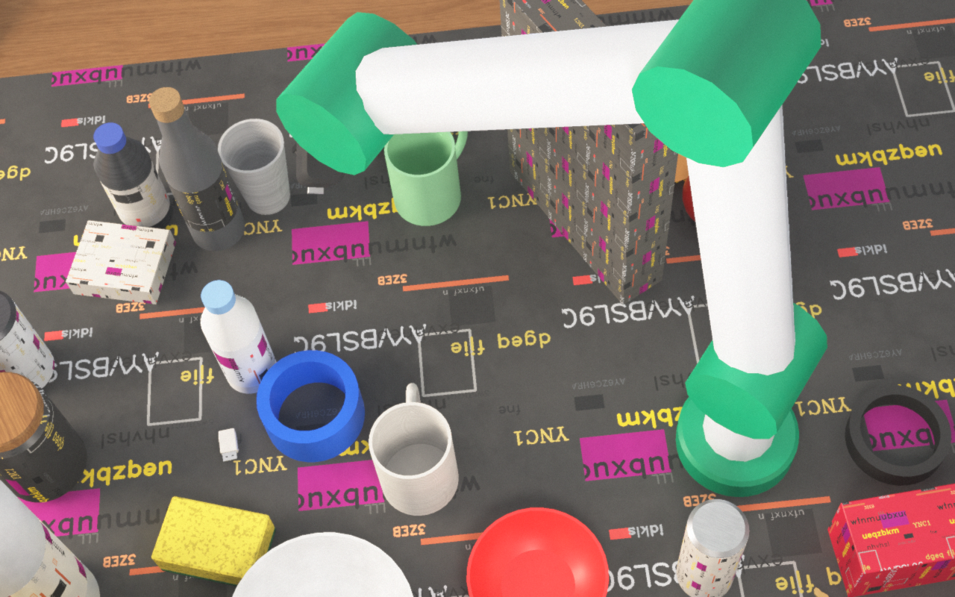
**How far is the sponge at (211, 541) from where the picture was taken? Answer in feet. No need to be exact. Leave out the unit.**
4

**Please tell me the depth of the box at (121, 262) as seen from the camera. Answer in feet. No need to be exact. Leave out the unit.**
5

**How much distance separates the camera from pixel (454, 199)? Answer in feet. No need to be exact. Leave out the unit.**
5

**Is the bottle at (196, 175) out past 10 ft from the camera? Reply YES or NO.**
NO

